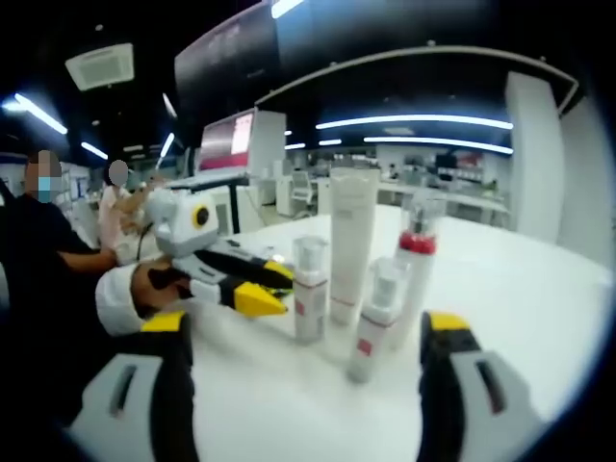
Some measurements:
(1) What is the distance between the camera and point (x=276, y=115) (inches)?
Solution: 174.2
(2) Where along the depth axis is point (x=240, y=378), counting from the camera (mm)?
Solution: 157
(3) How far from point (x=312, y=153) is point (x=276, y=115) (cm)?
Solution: 148.5
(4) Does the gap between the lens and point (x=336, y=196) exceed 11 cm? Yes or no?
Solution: yes
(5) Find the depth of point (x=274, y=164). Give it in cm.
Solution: 419.3
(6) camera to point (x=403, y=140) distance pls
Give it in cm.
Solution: 457.1
